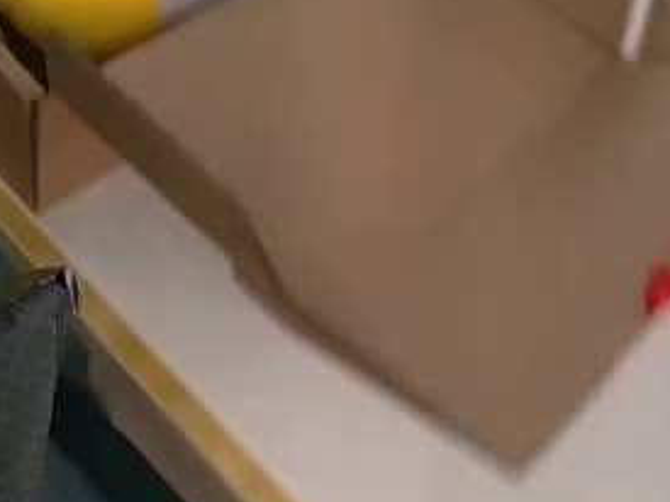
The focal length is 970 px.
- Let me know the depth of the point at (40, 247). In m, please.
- 0.278 metres.
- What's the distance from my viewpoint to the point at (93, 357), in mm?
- 286 millimetres.
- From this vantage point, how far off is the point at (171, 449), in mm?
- 282 millimetres.
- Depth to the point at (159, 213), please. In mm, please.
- 291 millimetres.
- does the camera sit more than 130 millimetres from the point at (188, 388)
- Yes.
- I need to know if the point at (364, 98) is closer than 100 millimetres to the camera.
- No.
